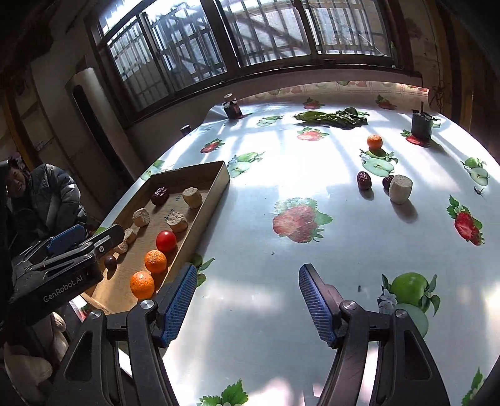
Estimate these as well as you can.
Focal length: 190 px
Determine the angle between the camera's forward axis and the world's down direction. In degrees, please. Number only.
51
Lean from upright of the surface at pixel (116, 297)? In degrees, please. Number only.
89
